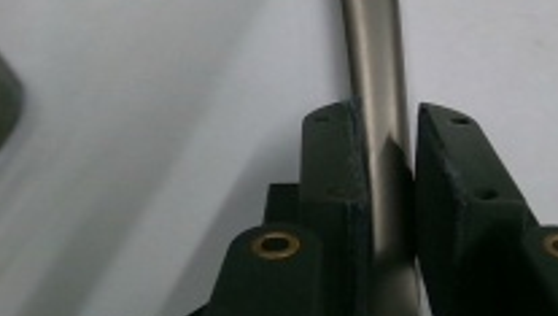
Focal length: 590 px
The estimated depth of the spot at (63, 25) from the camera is 12.9 centimeters.
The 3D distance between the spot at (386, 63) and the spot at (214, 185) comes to 4.0 centimeters.
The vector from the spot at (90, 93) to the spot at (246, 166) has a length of 3.6 centimeters.
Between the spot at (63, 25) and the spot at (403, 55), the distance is 7.3 centimeters.
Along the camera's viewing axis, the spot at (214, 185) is 11.4 centimeters out.
